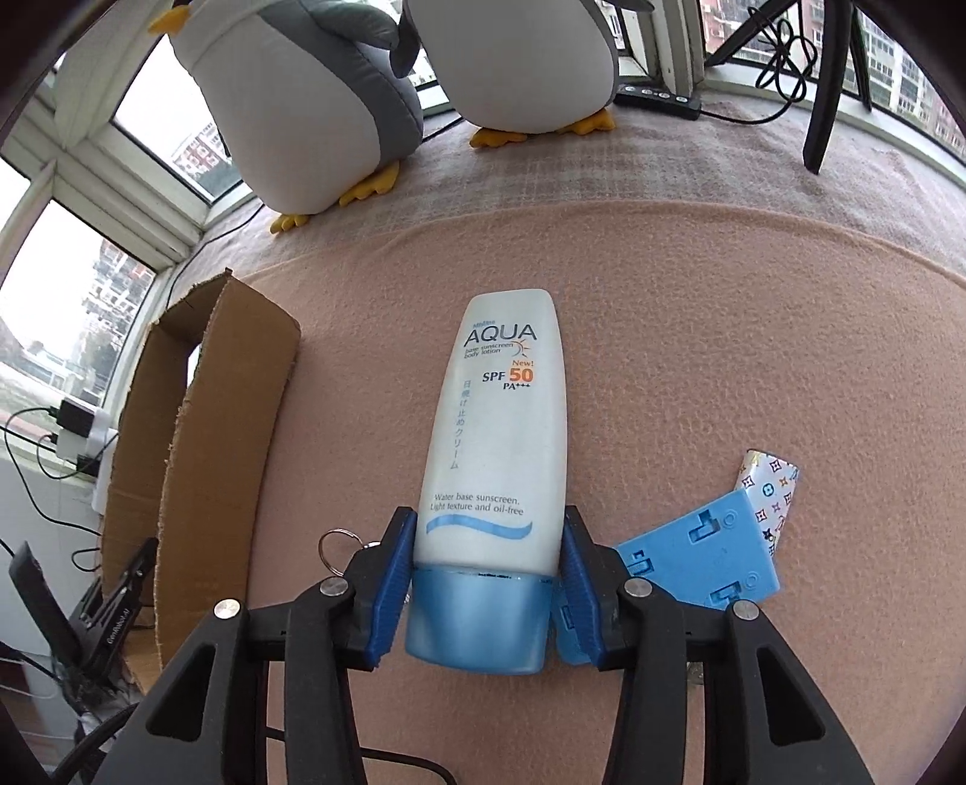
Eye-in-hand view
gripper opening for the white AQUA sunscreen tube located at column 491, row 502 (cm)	4.1
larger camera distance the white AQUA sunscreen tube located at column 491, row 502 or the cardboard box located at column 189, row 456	cardboard box
